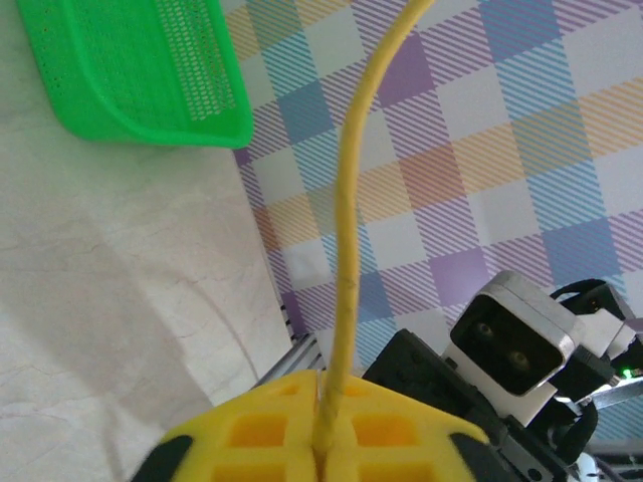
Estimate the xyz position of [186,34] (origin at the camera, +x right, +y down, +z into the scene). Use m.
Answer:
(-0.185, -0.297, 0.560)

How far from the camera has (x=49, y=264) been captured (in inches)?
13.95

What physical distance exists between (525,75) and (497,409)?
537 mm

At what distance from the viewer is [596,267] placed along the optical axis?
1.925 ft

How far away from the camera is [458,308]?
2.202 ft

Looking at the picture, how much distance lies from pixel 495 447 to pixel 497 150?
52.3 centimetres

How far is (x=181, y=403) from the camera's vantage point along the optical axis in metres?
0.447

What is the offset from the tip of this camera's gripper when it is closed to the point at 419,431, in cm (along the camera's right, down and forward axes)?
(1.6, -0.4, -2.8)

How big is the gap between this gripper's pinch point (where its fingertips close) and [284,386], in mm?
15

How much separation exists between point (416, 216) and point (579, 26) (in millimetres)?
342

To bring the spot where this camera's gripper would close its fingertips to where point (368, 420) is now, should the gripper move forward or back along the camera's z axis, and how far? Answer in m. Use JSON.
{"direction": "back", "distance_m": 0.022}

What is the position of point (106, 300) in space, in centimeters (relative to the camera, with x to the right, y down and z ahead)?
(-21.1, 5.9, 39.6)

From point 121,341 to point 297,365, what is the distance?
354 mm

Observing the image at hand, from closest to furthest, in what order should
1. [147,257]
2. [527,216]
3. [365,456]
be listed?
[365,456] → [147,257] → [527,216]

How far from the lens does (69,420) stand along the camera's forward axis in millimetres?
337

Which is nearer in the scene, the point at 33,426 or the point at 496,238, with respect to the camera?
the point at 33,426

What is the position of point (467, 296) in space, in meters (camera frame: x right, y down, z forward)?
(0.255, 0.092, 0.662)

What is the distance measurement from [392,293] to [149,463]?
0.673 meters

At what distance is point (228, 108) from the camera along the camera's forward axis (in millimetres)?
556

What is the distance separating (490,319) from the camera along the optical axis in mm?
172

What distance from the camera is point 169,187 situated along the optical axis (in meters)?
0.517

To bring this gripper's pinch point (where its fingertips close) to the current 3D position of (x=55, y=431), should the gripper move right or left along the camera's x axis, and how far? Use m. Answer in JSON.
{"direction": "left", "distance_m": 0.217}

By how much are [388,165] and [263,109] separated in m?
0.253

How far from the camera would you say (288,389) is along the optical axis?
0.081 metres

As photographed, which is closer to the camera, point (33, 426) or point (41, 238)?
point (33, 426)

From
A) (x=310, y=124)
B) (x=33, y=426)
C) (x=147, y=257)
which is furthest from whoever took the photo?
(x=310, y=124)
